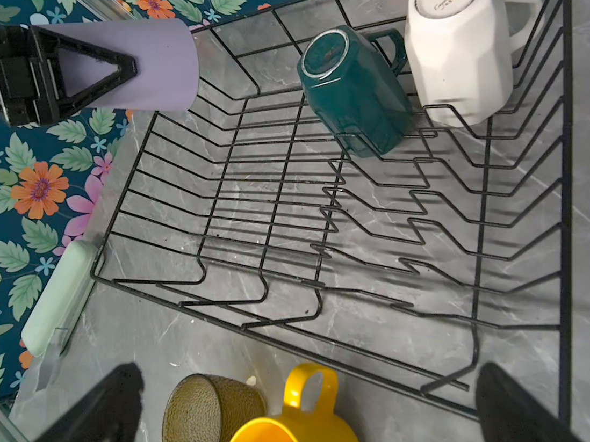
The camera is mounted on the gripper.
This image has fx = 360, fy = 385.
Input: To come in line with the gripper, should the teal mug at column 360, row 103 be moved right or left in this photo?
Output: Left
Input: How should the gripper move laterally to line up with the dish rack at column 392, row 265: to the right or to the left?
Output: Right
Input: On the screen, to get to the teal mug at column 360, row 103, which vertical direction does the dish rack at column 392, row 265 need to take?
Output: Up
